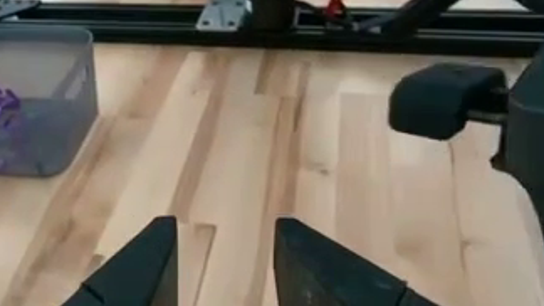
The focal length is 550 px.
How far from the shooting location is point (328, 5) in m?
0.638

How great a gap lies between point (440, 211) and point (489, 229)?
35 mm

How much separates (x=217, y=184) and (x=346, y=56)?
0.245 m

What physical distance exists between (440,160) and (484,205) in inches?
2.21

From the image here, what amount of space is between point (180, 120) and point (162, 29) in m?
0.165

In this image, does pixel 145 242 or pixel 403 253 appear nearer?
pixel 145 242

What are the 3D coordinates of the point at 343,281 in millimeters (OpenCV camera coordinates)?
(10, 18, 80)

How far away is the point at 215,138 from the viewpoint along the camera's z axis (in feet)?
1.661

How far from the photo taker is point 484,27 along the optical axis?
0.636m

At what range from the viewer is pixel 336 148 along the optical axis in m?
0.497

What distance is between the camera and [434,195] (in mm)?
454

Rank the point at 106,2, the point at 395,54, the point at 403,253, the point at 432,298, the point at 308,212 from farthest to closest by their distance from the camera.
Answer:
the point at 106,2 > the point at 395,54 > the point at 308,212 > the point at 403,253 > the point at 432,298

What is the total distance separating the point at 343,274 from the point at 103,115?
0.491 meters

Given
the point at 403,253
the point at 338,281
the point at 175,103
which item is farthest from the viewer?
the point at 175,103

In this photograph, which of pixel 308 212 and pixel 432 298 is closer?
pixel 432 298

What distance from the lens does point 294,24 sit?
2.083 ft

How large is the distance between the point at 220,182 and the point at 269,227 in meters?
0.064

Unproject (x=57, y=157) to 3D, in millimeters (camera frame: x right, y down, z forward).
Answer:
(-188, 4, 455)

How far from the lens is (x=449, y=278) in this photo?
0.393 m

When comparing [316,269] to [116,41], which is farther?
[116,41]

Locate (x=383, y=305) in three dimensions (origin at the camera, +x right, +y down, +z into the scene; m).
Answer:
(0.014, 0.020, 0.073)

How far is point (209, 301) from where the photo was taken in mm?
370

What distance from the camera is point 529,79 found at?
0.213m
